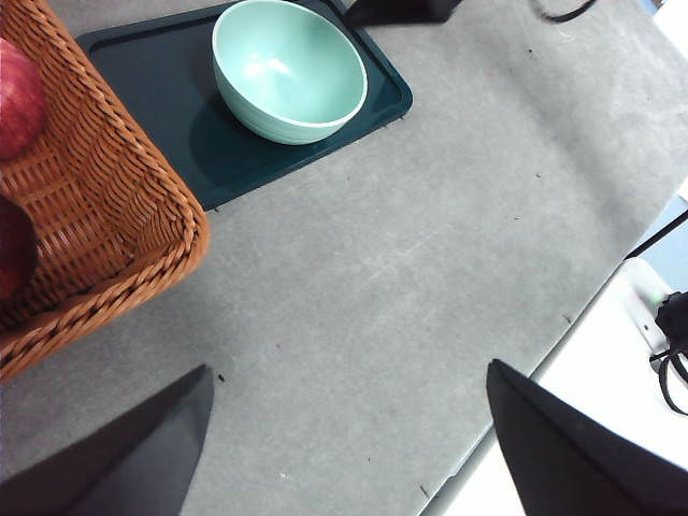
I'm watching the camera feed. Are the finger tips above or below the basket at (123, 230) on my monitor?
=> below
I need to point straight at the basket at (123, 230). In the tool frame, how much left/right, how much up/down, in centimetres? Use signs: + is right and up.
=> -14.7, -2.2
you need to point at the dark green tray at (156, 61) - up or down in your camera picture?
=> up
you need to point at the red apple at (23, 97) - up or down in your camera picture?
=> up
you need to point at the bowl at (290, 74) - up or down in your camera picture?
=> up
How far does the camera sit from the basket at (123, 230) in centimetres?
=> 31.3
